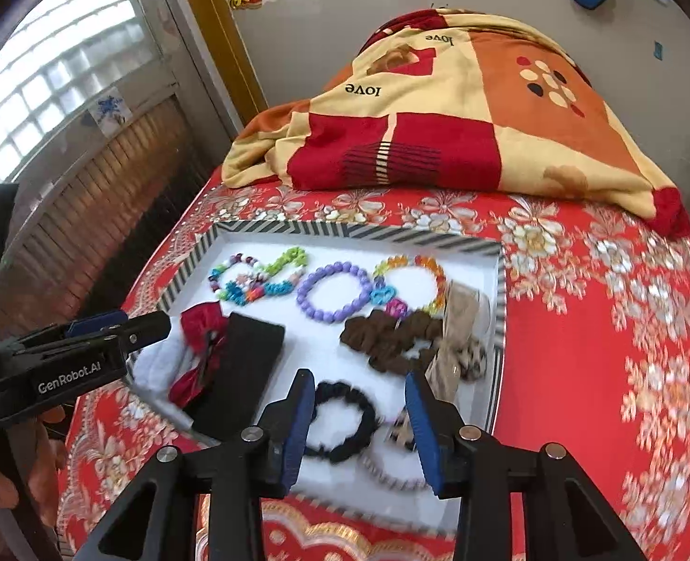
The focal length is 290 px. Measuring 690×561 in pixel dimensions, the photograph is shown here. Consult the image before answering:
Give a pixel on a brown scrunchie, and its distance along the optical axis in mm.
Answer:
[390,345], 208 mm

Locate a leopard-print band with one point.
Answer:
[473, 359]

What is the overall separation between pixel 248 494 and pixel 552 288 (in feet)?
0.917

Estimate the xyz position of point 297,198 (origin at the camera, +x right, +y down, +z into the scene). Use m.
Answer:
(-0.065, -0.113, 0.388)

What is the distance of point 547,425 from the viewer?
0.157 meters

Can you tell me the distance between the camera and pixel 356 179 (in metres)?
0.352

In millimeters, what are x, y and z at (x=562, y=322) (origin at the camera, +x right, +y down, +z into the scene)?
(190, 33, 201)

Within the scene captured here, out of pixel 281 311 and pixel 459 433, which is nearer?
pixel 459 433

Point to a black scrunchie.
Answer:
[341, 425]

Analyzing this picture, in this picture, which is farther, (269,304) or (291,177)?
(291,177)

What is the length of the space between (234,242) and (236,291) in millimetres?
91

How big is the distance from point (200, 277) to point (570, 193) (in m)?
0.467

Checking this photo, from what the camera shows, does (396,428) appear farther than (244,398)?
No

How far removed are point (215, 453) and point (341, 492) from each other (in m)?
0.138

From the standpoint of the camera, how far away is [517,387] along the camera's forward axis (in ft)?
0.597

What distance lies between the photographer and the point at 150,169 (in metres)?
0.481

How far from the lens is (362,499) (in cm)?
15.8

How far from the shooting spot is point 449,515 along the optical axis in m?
0.135

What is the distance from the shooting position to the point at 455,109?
0.318 metres

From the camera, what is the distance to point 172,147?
51.8 cm
